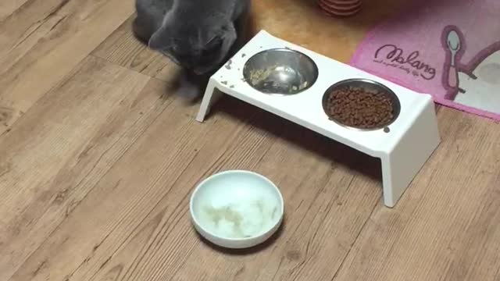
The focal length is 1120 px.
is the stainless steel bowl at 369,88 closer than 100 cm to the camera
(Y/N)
N
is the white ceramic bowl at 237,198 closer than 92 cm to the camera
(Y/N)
N
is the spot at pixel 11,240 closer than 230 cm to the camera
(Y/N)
Y
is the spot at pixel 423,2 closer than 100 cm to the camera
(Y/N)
N
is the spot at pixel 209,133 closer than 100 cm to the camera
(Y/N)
N
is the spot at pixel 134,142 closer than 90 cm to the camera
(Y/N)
N
